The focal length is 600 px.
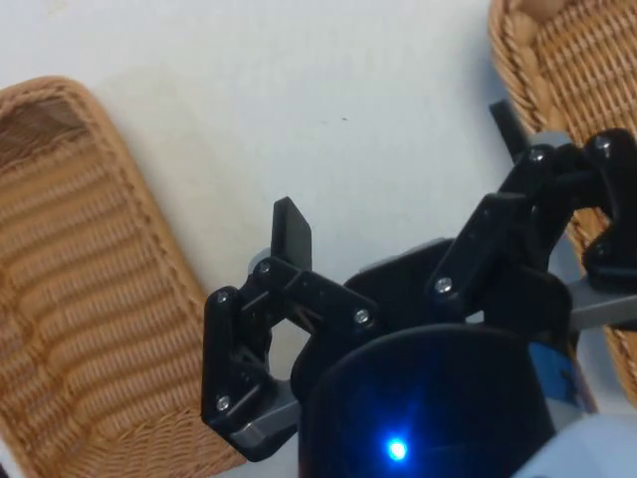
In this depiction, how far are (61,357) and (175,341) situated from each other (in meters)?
0.100

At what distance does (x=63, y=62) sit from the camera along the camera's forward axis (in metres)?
0.444

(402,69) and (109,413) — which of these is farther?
(109,413)

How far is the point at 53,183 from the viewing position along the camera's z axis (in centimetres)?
45.8

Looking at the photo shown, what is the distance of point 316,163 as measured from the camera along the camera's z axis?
43.9 cm

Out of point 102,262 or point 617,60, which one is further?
point 102,262

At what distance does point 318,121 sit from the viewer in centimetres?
43.1

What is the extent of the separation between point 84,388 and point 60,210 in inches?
5.83

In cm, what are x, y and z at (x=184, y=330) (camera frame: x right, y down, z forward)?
(-10.6, 6.3, 47.2)

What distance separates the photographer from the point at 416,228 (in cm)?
44.1

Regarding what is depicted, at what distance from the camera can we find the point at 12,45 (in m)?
0.445

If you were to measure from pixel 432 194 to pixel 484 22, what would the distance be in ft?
0.387

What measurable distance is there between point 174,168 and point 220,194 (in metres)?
0.039

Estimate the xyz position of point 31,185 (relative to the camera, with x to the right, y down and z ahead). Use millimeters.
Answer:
(-218, -48, 461)

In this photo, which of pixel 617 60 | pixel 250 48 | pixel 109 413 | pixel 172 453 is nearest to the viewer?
pixel 617 60

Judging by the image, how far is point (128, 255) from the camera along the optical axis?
464 mm

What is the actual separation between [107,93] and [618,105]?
35.1cm

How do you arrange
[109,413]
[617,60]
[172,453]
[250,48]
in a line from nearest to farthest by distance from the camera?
1. [617,60]
2. [250,48]
3. [172,453]
4. [109,413]

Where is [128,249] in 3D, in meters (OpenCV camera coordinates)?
(-0.146, 0.000, 0.463)

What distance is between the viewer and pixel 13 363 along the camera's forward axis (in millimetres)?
476

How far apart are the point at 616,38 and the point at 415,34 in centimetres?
12.5

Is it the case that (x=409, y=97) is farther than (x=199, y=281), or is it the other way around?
(x=199, y=281)

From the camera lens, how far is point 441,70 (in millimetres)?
412
